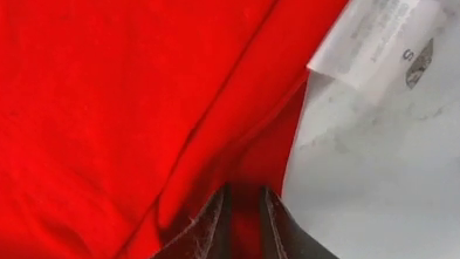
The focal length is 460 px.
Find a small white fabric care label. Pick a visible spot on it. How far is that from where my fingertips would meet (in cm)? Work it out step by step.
Where the fingertips would meet: at (244, 203), depth ≈ 14.9 cm
Small white fabric care label: at (376, 29), depth ≈ 12.2 cm
Forward = object depth - fingertip depth = 12.2 - 14.9 = -2.7 cm
Right of the fingertips ≈ 3.5 cm
Down from the fingertips ≈ -5.0 cm
Total distance = √(forward² + right² + down²) = √((-2.7)² + 3.5² + (-5.0)²) = 6.7 cm
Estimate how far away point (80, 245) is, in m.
0.171
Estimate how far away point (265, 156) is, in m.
0.144
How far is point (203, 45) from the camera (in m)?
0.132
